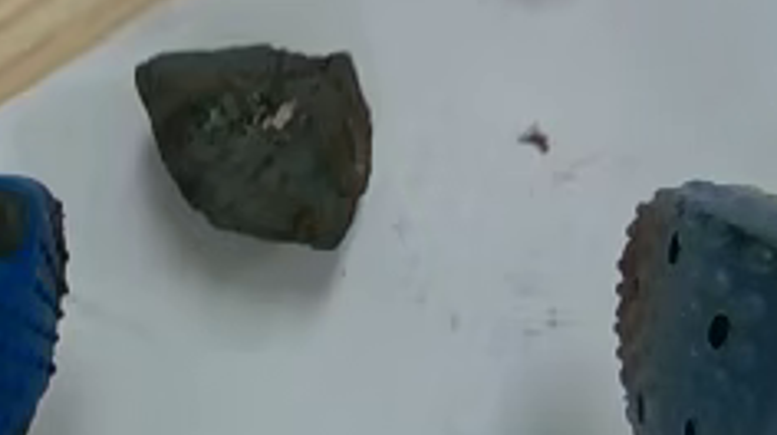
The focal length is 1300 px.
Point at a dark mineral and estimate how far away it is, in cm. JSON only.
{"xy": [265, 130], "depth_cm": 13.7}
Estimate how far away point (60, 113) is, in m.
0.151
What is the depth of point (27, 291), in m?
0.123
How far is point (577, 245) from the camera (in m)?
0.157
